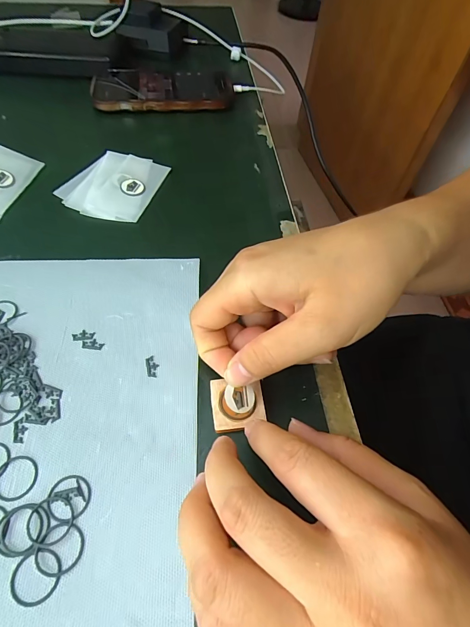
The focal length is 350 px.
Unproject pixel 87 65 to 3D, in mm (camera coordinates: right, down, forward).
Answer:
(-168, -282, 394)

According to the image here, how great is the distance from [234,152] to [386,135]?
0.985 meters

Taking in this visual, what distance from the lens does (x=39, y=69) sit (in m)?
0.400

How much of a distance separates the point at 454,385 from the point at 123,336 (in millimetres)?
223

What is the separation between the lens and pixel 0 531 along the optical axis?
0.161m

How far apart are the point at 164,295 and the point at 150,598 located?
0.532 ft

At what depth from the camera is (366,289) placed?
15.8cm

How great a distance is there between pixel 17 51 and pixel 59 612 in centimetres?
52.5

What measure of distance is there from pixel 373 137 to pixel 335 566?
4.180 ft

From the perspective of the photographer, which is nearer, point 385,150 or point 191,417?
point 191,417

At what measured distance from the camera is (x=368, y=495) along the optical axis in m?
0.117

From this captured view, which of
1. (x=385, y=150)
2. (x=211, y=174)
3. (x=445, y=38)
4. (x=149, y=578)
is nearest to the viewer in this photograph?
(x=149, y=578)

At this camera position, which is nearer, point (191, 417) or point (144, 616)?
point (144, 616)

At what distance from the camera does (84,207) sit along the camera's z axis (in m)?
0.279

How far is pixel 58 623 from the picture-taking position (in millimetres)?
146

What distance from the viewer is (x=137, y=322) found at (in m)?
0.226

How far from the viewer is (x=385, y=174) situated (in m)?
1.226

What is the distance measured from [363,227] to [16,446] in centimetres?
21.0

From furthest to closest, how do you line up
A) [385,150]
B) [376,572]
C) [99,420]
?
[385,150]
[99,420]
[376,572]

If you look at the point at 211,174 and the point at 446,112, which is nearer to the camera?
the point at 211,174

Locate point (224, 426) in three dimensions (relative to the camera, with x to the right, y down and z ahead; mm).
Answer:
(-6, 62, 189)

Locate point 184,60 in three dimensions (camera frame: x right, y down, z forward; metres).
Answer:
(-0.066, -0.331, 0.452)

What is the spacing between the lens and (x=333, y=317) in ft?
0.509
